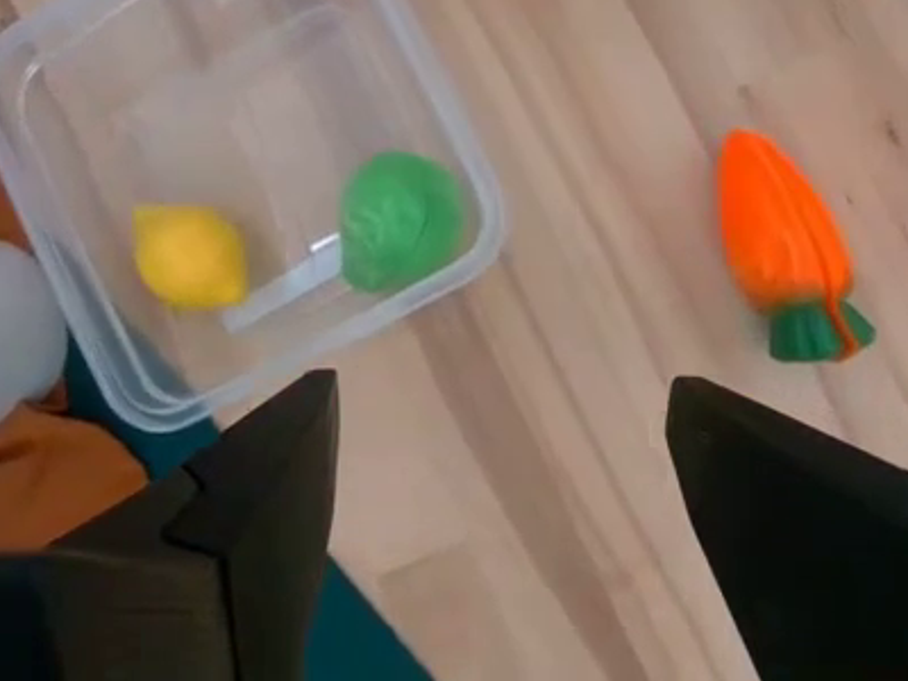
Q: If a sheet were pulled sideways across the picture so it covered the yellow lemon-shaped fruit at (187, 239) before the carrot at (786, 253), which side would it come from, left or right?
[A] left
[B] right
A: [A]
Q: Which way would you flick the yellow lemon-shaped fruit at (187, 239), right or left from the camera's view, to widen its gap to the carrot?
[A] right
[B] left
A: [B]
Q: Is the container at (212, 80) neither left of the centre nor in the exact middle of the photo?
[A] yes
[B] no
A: [B]
